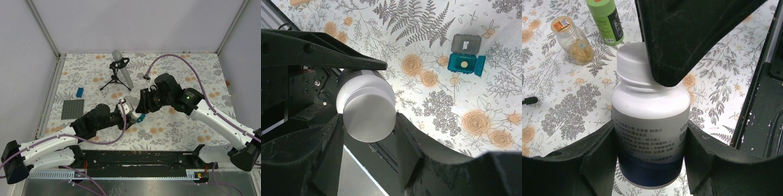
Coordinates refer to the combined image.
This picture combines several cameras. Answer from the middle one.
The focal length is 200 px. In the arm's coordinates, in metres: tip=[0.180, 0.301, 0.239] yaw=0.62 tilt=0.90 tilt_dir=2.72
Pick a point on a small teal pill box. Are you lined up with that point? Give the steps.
Small teal pill box: at (466, 63)
Spot straight below the gripper: (369, 117)
Offset right in the picture ≈ 0.038 m
Offset up in the picture ≈ 0.043 m
Picture right, in the arm's axes = (cos(yaw), sin(yaw)) = (cos(0.62), sin(0.62)) = (0.814, 0.581)
Picture up, in the arm's axes = (-sin(yaw), cos(yaw)) = (-0.581, 0.814)
Move = offset right × picture right + offset up × picture up = 0.038 × (0.814, 0.581) + 0.043 × (-0.581, 0.814) = (0.006, 0.057) m
New position = tip + move = (0.180, 0.301) + (0.006, 0.057) = (0.186, 0.358) m
Length of the move = √(0.006² + 0.057²) = 0.057 m
Lined up (within 0.02 m)? 0.057 ≥ 0.02, so no
